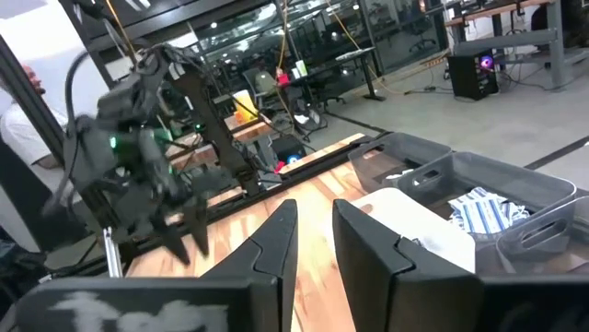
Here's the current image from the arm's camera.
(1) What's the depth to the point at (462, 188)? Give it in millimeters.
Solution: 515 mm
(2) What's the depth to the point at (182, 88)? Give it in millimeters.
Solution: 686 mm
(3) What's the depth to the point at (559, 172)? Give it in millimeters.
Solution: 1739 mm
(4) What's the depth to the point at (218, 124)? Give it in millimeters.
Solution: 732 mm
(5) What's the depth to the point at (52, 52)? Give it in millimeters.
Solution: 2376 mm
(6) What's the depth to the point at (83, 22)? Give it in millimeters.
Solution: 2088 mm
